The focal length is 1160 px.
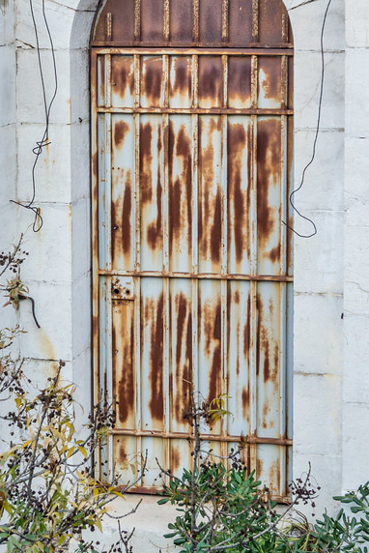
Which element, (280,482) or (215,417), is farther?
(280,482)

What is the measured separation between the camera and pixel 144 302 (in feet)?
17.5

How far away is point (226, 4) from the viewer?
5.08m

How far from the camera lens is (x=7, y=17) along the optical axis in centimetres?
508

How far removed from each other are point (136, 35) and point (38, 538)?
8.79 feet

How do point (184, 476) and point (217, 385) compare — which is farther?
point (217, 385)

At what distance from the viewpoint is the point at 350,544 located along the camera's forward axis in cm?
420

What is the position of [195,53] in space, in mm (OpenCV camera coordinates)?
(49, -985, 5118)

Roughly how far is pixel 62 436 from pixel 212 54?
2226 mm

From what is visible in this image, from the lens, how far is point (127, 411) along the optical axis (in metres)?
5.40

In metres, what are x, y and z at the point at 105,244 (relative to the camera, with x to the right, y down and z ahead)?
(-0.36, -0.15, 5.37)

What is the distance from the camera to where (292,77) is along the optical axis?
5.08 m

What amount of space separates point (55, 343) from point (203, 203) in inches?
36.1

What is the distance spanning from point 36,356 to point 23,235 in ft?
1.82

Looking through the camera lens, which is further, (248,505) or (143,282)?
(143,282)

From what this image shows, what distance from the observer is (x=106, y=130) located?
17.4 feet

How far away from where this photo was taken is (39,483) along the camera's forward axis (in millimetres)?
5269

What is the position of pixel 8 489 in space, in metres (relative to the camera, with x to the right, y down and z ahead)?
(-0.51, 0.62, 3.38)

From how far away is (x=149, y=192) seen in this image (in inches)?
207

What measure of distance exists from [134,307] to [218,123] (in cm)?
93

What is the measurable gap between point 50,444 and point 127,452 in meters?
1.98
